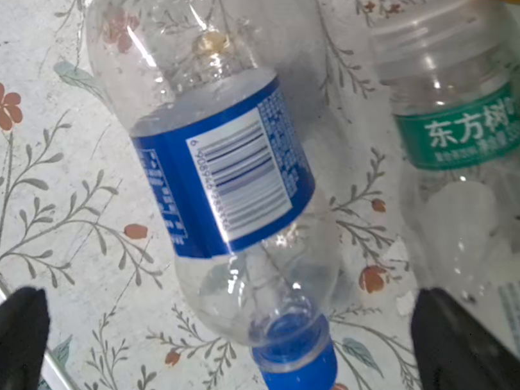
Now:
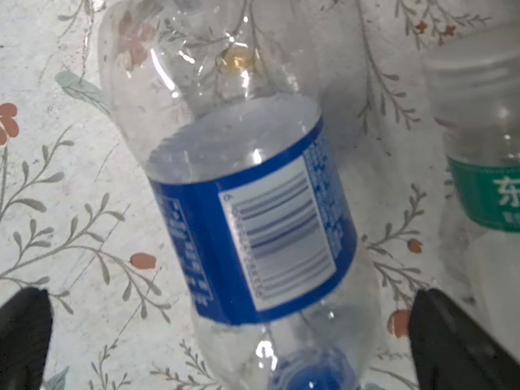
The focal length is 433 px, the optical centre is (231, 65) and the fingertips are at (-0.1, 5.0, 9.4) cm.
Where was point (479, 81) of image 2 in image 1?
[408, 40]
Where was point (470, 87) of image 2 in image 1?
[402, 46]
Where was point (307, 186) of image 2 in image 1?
[262, 133]
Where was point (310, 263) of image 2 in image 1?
[268, 199]
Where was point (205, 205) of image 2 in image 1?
[175, 151]
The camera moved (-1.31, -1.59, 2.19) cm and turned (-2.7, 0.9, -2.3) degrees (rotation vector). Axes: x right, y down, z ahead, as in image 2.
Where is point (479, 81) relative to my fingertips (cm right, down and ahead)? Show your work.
Match in image 1: (408, 40)
Lens distortion: small
Corrected for the turn = (408, 40) rotated by (2.7, -0.9, 2.3) degrees = (402, 27)
Disparity in x = 402 - 479 = -77 px
Pixels from centre = 402 - 231 = 171 px
Depth = (focal length * move right - pixels from centre * move ahead) / disparity = (433 * (-1.31) - 171 * 2.19) / (-77) = (-567.23 - 374.49) / (-77) = -941.72 / (-77) = 12.2 cm
Right of the camera = (x - centre x) * depth / focal length = (479 - 231) * 12.2 / 433 = 7.0 cm
Down from the camera = (y - centre y) * depth / focal length = (81 - 65) * 12.2 / 433 = 0.5 cm
From the fingertips = (right, down, depth) - fingertips = (7.0, 0.5, 12.2) - (-0.1, 5.0, 9.4) = (7.1, -4.5, 2.8) cm
Between the fingers? no
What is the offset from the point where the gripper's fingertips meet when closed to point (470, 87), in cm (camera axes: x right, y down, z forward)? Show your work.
Match in image 1: (402, 46)
Lens distortion: small
Corrected for the turn = (402, 46) rotated by (2.7, -0.9, 2.3) degrees = (396, 32)
Disparity in x = 396 - 470 = -74 px
Pixels from centre = 396 - 231 = 165 px
Depth = (focal length * move right - pixels from centre * move ahead) / disparity = (433 * (-1.31) - 165 * 2.19) / (-74) = (-567.23 - 361.35) / (-74) = -928.58 / (-74) = 12.5 cm
Right of the camera = (x - centre x) * depth / focal length = (470 - 231) * 12.5 / 433 = 6.9 cm
Down from the camera = (y - centre y) * depth / focal length = (87 - 65) * 12.5 / 433 = 0.6 cm
From the fingertips = (right, down, depth) - fingertips = (6.9, 0.6, 12.5) - (-0.1, 5.0, 9.4) = (7.0, -4.4, 3.1) cm
Between the fingers? no
